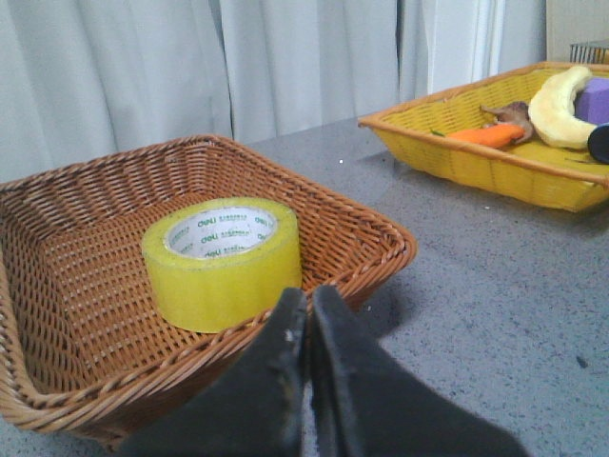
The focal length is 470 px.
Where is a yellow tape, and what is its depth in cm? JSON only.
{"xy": [202, 243], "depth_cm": 36.6}
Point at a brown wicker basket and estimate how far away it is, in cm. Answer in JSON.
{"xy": [93, 366], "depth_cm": 29.9}
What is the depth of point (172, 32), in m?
0.588
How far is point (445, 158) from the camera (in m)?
0.484
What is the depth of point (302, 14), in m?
0.702
